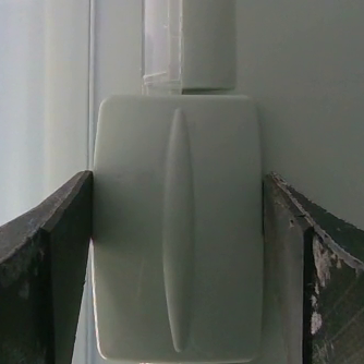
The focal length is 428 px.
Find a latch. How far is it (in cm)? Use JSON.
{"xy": [176, 245], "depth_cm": 13.8}
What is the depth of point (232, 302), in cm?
13.8
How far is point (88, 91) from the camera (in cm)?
17.6
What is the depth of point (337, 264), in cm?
7.5
